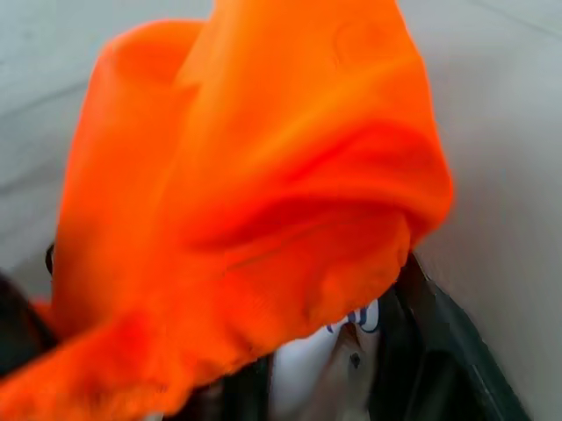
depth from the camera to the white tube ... 6.6 cm.
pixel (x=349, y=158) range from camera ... 6.1 cm.
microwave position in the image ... Microwave not found.
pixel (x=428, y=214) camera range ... 6.8 cm.
